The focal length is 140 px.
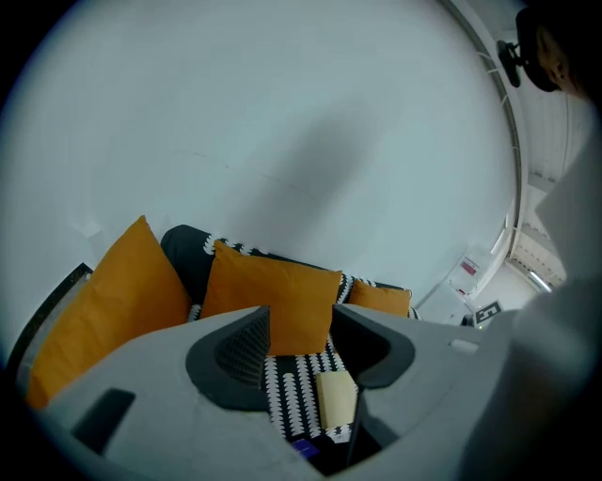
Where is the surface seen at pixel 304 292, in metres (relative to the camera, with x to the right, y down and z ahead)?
(0.015, 0.204, 0.503)

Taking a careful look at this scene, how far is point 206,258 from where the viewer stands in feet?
1.590

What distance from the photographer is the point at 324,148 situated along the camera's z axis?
43.9 cm

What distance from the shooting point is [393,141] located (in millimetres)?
443

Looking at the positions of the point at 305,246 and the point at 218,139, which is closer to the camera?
the point at 218,139

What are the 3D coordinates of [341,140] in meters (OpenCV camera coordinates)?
(0.146, -0.342, 0.430)

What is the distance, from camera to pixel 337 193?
0.521 metres

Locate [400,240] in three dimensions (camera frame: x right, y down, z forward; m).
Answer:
(0.548, 0.018, 0.684)

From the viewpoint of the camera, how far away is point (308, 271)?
54.3cm

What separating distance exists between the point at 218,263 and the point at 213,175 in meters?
0.306

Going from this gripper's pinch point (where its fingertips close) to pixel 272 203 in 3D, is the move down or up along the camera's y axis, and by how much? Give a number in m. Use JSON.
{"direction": "up", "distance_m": 0.180}

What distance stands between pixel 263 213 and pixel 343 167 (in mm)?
344

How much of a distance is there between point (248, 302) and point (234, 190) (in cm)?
38.5

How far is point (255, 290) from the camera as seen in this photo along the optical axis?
0.425 metres

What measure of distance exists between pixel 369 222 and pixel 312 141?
1.347 feet

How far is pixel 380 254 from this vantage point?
70.1 centimetres

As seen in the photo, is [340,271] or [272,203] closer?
[272,203]

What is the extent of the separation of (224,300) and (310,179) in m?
0.498

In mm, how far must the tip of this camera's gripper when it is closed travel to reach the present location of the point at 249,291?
371

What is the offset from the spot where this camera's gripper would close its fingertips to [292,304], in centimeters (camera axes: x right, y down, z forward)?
(-3.7, 18.6, 36.5)

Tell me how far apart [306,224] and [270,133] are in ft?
1.163

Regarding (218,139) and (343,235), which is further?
(343,235)

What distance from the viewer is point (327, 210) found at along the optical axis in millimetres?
551

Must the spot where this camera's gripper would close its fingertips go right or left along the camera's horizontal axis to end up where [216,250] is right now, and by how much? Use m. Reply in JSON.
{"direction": "left", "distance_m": 0.283}

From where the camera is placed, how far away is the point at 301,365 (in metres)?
0.468
